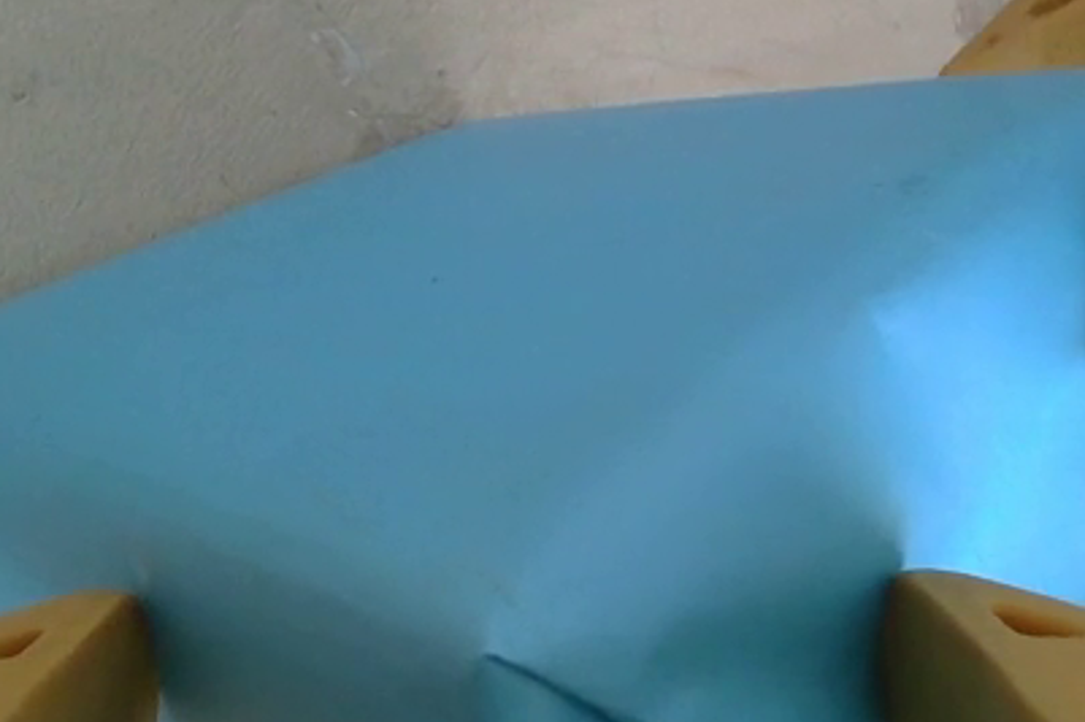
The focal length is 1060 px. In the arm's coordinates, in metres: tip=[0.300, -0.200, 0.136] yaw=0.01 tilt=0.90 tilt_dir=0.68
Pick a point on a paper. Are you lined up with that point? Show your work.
Paper: at (585, 385)
Going straight down, the gripper lands at: (504, 626)
Offset right in the picture ≈ 0.000 m
Offset up in the picture ≈ 0.022 m
Picture right, in the arm's axes = (cos(yaw), sin(yaw)) = (cos(0.01), sin(0.01)) = (1.000, 0.010)
Picture up, in the arm's axes = (-sin(yaw), cos(yaw)) = (-0.010, 1.000)
Move = offset right × picture right + offset up × picture up = 0.000 × (1.000, 0.010) + 0.022 × (-0.010, 1.000) = (0.000, 0.022) m
Goal = tip + move = (0.300, -0.200) + (0.000, 0.022) = (0.300, -0.178) m
Distance to move = √(0.000² + 0.022²) = 0.022 m
Lined up (within 0.02 m)? 0.022 ≥ 0.02, so no
